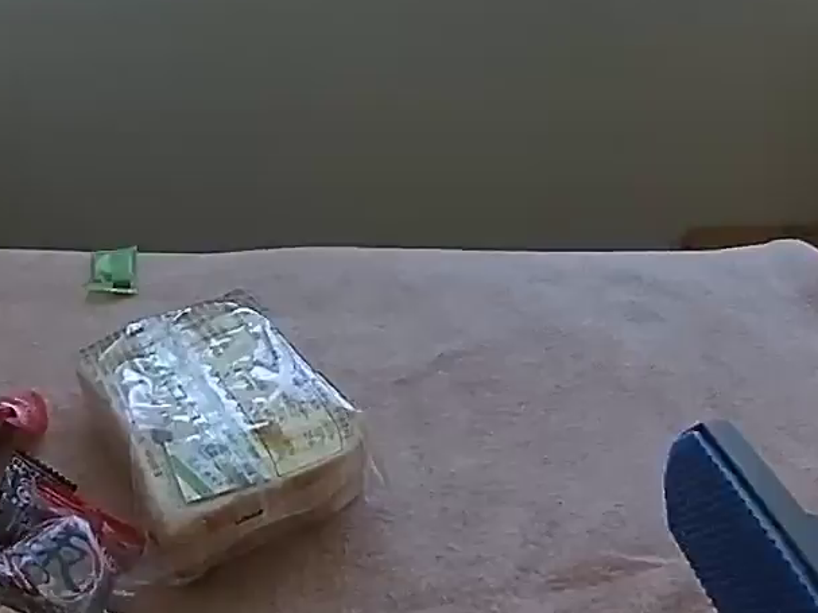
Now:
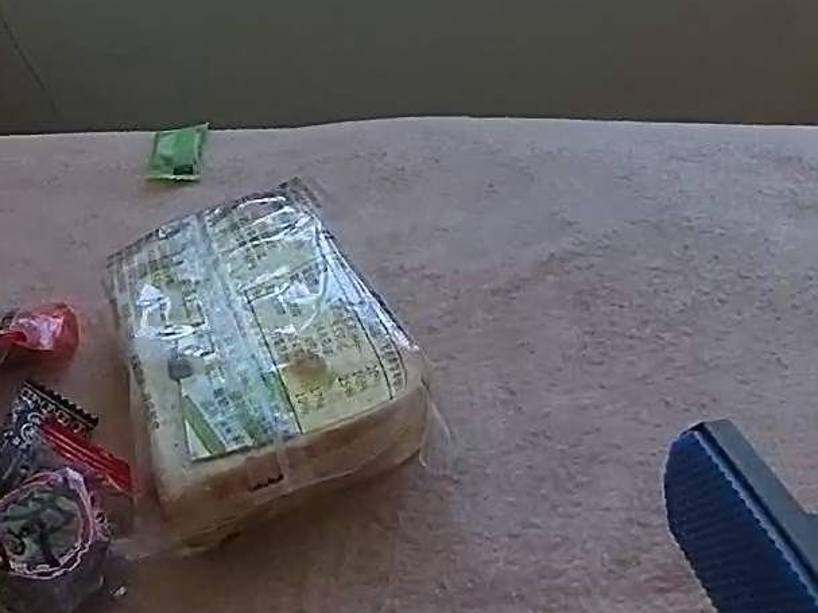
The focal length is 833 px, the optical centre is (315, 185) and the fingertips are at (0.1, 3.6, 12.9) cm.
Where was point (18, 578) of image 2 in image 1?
[46, 602]
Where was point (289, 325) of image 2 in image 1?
[258, 396]
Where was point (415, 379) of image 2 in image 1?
[358, 437]
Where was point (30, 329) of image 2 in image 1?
[11, 409]
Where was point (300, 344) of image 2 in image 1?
[269, 410]
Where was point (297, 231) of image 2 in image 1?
[251, 327]
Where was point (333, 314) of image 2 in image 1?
[290, 389]
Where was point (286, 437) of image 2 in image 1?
[263, 481]
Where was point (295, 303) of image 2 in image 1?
[261, 380]
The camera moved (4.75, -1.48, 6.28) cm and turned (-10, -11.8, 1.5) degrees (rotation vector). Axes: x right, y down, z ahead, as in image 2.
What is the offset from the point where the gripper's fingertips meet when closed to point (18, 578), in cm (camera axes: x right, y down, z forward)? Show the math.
In image 1: (46, 602)
Lens distortion: large, but it mostly cancels out here
Corrected for the turn = (46, 602) rotated by (10, 11.8, -1.5) degrees = (246, 424)
Shift in x = 246 - 18 = 228 px
Pixels from centre = 246 - 315 = -69 px
Depth = (focal length * move right - pixels from centre * move ahead) / shift = (833 * 4.75 - (-69) * 6.28) / 228 = (3956.75 - (-433.32)) / 228 = 4390.07 / 228 = 19.3 cm
Right of the camera ~ -7.9 cm
Down from the camera ~ 10.4 cm
Offset = (right, down, depth) - fingertips = (-7.9, 10.4, 19.3) - (0.1, 3.6, 12.9) = (-8.0, 6.8, 6.4) cm
Between the fingers? no
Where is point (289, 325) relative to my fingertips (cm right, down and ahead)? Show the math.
In image 1: (258, 396)
Lens distortion: small
Corrected for the turn = (258, 396) rotated by (10, 11.8, -1.5) degrees = (434, 246)
Shift in x = 434 - 289 = 145 px
Pixels from centre = 434 - 315 = 119 px
Depth = (focal length * move right - pixels from centre * move ahead) / shift = (833 * 4.75 - 119 * 6.28) / 145 = (3956.75 - 747.32) / 145 = 3209.43 / 145 = 22.1 cm
Right of the camera = (x - centre x) * depth / focal length = (289 - 315) * 22.1 / 833 = -0.7 cm
Down from the camera = (y - centre y) * depth / focal length = (325 - 185) * 22.1 / 833 = 3.7 cm
Offset = (right, down, depth) - fingertips = (-0.7, 3.7, 22.1) - (0.1, 3.6, 12.9) = (-0.8, 0.1, 9.2) cm
Between the fingers? no
